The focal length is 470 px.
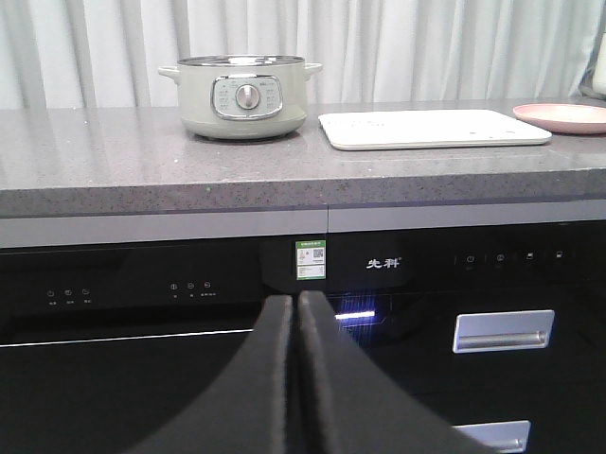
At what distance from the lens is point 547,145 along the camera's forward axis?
2.581 feet

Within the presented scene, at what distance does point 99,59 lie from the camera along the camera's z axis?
1.174 m

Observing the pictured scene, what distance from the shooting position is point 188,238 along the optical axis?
2.208 feet

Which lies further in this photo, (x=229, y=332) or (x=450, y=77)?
(x=450, y=77)

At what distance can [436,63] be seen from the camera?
1236 mm

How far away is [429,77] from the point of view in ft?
4.097

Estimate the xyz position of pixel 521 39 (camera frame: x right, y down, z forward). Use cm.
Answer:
(59.9, -43.8, 123.5)

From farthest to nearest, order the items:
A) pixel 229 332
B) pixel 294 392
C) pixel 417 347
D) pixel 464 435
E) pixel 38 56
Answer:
1. pixel 38 56
2. pixel 417 347
3. pixel 229 332
4. pixel 294 392
5. pixel 464 435

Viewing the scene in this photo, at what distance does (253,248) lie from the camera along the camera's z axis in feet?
2.259

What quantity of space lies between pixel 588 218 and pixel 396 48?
66.8 cm

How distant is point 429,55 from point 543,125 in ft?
1.479

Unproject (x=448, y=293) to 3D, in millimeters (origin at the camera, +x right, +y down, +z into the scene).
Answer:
(246, 138, 743)

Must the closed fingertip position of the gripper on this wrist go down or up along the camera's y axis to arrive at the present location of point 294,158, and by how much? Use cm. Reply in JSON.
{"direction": "up", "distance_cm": 10.6}

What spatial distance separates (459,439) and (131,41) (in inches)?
50.27

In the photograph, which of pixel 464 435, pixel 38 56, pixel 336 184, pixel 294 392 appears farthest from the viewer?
pixel 38 56

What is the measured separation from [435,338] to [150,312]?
17.94 inches

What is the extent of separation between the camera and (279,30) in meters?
1.186

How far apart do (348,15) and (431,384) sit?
0.861 meters

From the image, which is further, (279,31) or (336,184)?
(279,31)

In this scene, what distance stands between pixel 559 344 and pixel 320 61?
2.741 ft

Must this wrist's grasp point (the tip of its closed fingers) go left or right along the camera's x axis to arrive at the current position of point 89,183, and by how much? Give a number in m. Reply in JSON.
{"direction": "left", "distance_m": 0.276}

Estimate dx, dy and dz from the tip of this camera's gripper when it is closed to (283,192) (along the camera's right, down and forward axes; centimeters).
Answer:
(-1.2, -4.9, 52.8)

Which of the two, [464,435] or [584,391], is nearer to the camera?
[464,435]

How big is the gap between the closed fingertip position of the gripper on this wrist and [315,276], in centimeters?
60.0

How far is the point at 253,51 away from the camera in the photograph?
1.179 m

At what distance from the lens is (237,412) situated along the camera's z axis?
0.223ft

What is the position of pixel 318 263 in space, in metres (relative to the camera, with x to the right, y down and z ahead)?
(0.040, 0.086, 0.707)
